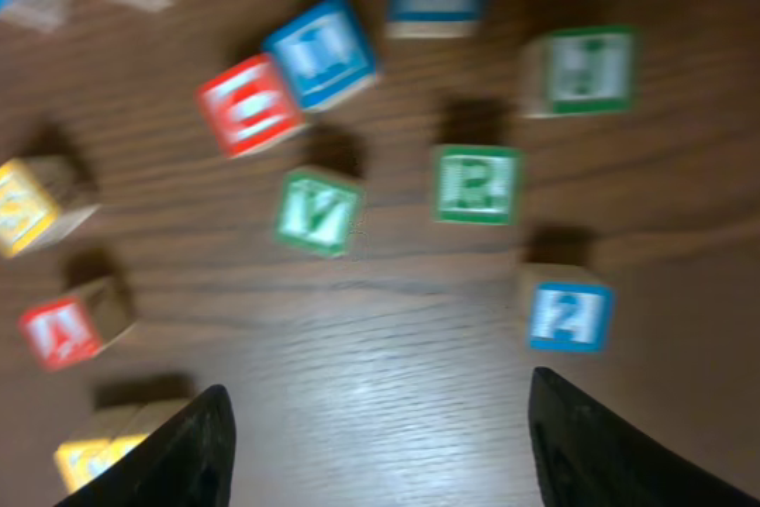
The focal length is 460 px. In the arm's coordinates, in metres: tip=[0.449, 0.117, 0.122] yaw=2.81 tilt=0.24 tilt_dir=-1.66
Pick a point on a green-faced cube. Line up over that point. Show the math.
Green-faced cube: pixel (477, 169)
Going straight down, the gripper lands at: (385, 270)
Offset right in the image ≈ 0.036 m
Offset up in the image ≈ 0.048 m
Image right, in the arm's axes = (cos(yaw), sin(yaw)) = (cos(2.81), sin(2.81)) = (-0.946, 0.326)
Image up, in the arm's axes = (-sin(yaw), cos(yaw)) = (-0.326, -0.946)
Move = offset right × image right + offset up × image up = 0.036 × (-0.946, 0.326) + 0.048 × (-0.326, -0.946) = (-0.050, -0.034) m
New position = tip + move = (0.449, 0.117) + (-0.050, -0.034) = (0.399, 0.083) m
Distance to move = √((-0.050)² + (-0.034)²) = 0.060 m
Lined up to begin with (within 0.02 m)? 0.060 ≥ 0.02, so no
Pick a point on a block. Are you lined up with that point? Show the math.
Block: pixel (321, 49)
Going straight down, the gripper lands at: (385, 270)
Offset right in the image ≈ -0.023 m
Offset up in the image ≈ 0.092 m
Image right, in the arm's axes = (cos(yaw), sin(yaw)) = (cos(2.81), sin(2.81)) = (-0.946, 0.326)
Image up, in the arm's axes = (-sin(yaw), cos(yaw)) = (-0.326, -0.946)
Move = offset right × image right + offset up × image up = -0.023 × (-0.946, 0.326) + 0.092 × (-0.326, -0.946) = (-0.008, -0.095) m
New position = tip + move = (0.449, 0.117) + (-0.008, -0.095) = (0.441, 0.022) m
Distance to move = √((-0.008)² + (-0.095)²) = 0.095 m
Lined up (within 0.02 m)? 0.095 ≥ 0.02, so no
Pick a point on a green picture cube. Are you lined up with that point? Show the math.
Green picture cube: pixel (580, 58)
Going straight down, the gripper lands at: (385, 270)
Offset right in the image ≈ 0.071 m
Offset up in the image ≈ 0.089 m
Image right, in the arm's axes = (cos(yaw), sin(yaw)) = (cos(2.81), sin(2.81)) = (-0.946, 0.326)
Image up, in the arm's axes = (-sin(yaw), cos(yaw)) = (-0.326, -0.946)
Move = offset right × image right + offset up × image up = 0.071 × (-0.946, 0.326) + 0.089 × (-0.326, -0.946) = (-0.096, -0.061) m
New position = tip + move = (0.449, 0.117) + (-0.096, -0.061) = (0.353, 0.056) m
Distance to move = √((-0.096)² + (-0.061)²) = 0.114 m
Lined up (within 0.02 m)? 0.114 ≥ 0.02, so no
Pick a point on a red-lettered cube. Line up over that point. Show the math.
Red-lettered cube: pixel (252, 113)
Going straight down, the gripper lands at: (385, 270)
Offset right in the image ≈ -0.052 m
Offset up in the image ≈ 0.070 m
Image right, in the arm's axes = (cos(yaw), sin(yaw)) = (cos(2.81), sin(2.81)) = (-0.946, 0.326)
Image up, in the arm's axes = (-sin(yaw), cos(yaw)) = (-0.326, -0.946)
Move = offset right × image right + offset up × image up = -0.052 × (-0.946, 0.326) + 0.070 × (-0.326, -0.946) = (0.026, -0.083) m
New position = tip + move = (0.449, 0.117) + (0.026, -0.083) = (0.475, 0.034) m
Distance to move = √(0.026² + (-0.083)²) = 0.087 m
Lined up to begin with (within 0.02 m)? 0.087 ≥ 0.02, so no
